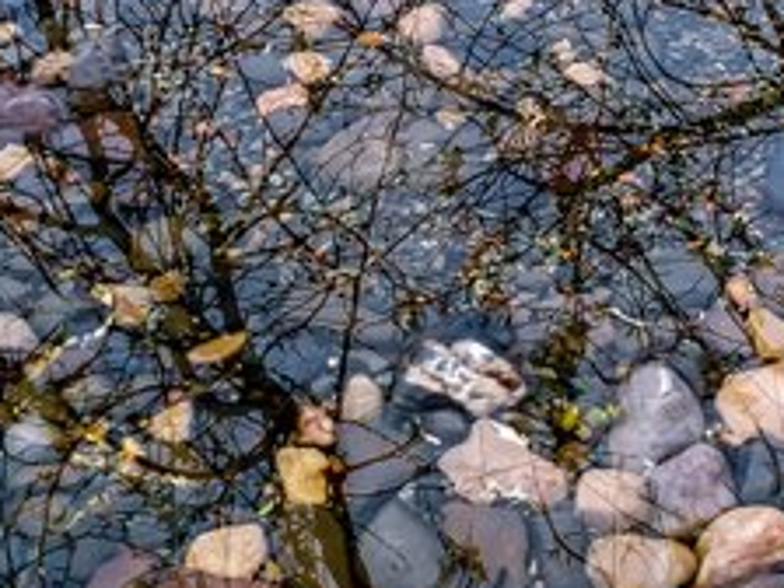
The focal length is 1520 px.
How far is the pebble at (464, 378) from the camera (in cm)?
78.5
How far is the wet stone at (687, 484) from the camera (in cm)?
73.7
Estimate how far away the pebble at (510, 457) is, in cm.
74.8
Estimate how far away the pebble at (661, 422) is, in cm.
76.5
